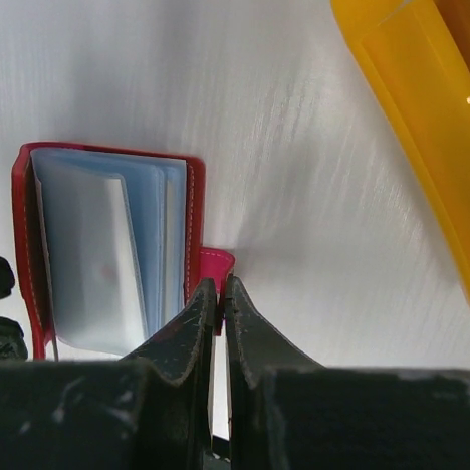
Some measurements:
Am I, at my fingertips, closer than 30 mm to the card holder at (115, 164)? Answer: No
